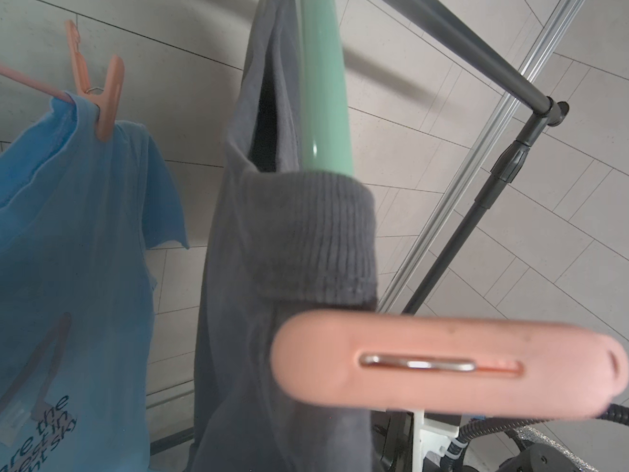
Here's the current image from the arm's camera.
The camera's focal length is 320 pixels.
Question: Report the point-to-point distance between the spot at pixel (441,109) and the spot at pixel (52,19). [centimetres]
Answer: 58.2 cm

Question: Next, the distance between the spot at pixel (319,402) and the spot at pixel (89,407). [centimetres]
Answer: 39.4 cm

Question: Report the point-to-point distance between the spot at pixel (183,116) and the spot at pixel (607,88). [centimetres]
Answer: 80.2 cm

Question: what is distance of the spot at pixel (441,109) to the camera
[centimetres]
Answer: 63.5 cm

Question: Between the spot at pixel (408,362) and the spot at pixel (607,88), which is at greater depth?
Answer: the spot at pixel (607,88)

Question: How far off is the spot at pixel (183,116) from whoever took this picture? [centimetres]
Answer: 39.8 cm

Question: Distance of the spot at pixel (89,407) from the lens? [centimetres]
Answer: 34.2 cm

